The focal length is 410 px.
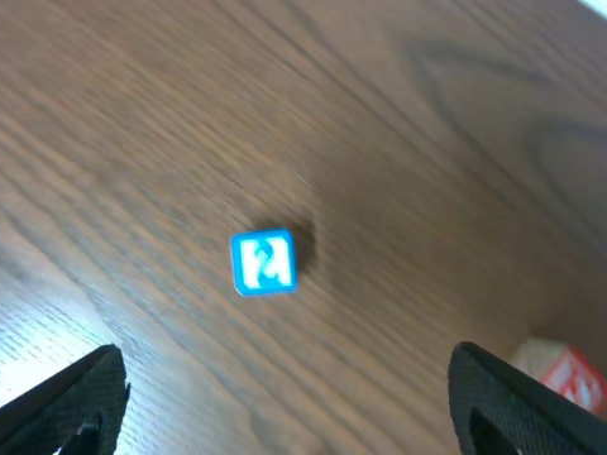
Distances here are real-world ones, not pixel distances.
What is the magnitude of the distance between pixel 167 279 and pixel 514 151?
22.7cm

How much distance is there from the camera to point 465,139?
0.262 m

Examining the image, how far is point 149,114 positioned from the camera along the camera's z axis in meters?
0.237

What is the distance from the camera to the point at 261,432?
223mm

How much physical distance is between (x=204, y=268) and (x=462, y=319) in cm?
15.3

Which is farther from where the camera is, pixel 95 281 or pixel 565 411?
pixel 95 281

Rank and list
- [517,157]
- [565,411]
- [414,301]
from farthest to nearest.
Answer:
[517,157] > [414,301] > [565,411]

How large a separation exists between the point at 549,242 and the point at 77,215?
28.2 cm

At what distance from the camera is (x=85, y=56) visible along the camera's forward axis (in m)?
0.236

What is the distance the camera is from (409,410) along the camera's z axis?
23.5 centimetres

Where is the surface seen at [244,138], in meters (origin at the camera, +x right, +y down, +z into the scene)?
(-0.035, -0.053, 0.243)

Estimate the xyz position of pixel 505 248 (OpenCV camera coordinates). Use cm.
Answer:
(12.3, 1.3, 25.6)

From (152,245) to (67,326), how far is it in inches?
2.46

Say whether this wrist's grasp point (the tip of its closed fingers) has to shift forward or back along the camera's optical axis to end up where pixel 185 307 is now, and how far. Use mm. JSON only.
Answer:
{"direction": "forward", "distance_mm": 131}

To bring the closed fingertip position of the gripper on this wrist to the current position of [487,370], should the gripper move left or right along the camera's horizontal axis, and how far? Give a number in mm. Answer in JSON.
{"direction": "right", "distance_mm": 40}

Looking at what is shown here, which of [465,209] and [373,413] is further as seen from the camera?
[465,209]

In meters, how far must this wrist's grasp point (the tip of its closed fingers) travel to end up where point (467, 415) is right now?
0.040

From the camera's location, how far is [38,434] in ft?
0.204

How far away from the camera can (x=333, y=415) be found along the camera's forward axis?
22.9 centimetres

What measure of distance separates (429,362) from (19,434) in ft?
0.723

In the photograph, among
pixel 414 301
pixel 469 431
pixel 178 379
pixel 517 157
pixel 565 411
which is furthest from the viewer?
pixel 517 157

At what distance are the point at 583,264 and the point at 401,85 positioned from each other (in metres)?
0.159

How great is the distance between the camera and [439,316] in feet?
0.803

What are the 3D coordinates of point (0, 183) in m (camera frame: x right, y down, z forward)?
(-0.171, -0.025, 0.220)

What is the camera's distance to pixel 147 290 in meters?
0.224

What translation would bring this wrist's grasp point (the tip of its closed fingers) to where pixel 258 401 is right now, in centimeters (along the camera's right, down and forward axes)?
(-1.9, 6.1, 13.0)
